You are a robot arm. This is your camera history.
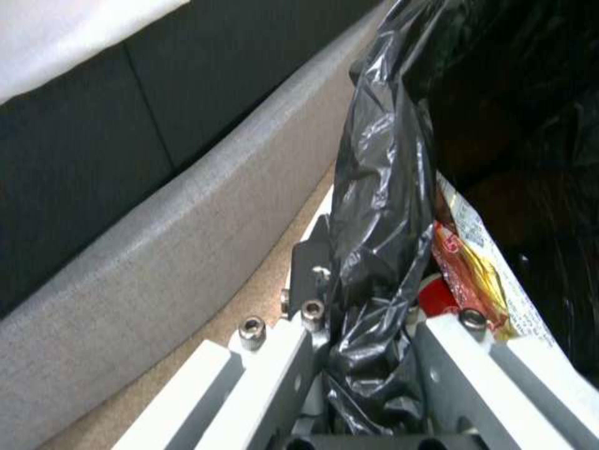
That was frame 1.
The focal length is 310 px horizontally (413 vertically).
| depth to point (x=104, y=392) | 16.2 inches |
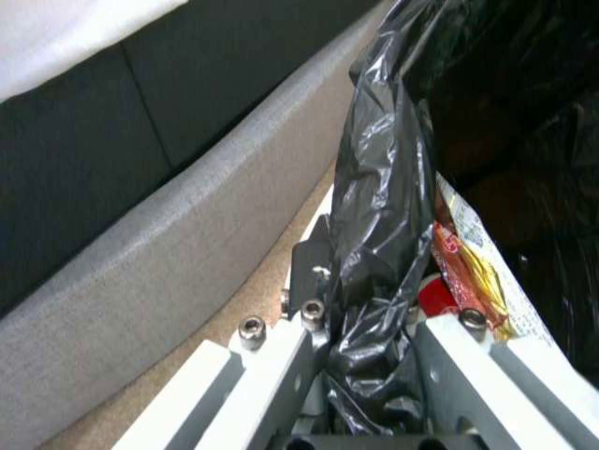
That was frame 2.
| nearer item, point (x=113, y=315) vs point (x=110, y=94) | point (x=110, y=94) |
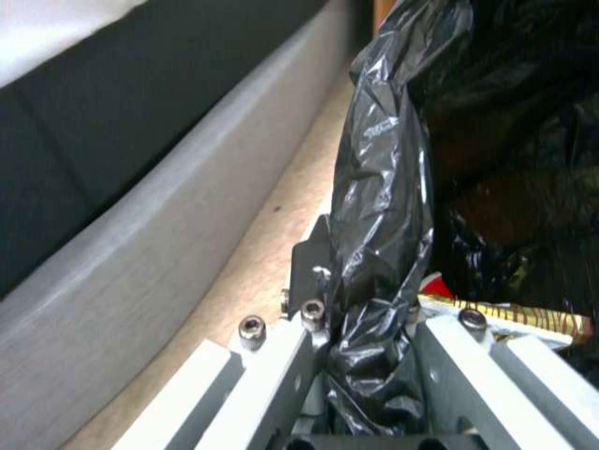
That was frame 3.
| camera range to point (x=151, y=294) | 15.7 inches |
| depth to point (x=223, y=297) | 19.3 inches |
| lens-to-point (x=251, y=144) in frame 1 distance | 15.9 inches |
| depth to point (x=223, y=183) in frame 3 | 17.7 inches |
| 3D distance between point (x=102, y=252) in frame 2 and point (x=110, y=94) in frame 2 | 5.0 inches |
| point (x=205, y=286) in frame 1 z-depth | 17.1 inches |
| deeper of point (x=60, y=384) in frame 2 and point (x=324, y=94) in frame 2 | point (x=324, y=94) in frame 2 |
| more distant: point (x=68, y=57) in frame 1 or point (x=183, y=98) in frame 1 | point (x=183, y=98) in frame 1 |
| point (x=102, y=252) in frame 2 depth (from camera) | 12.8 inches |
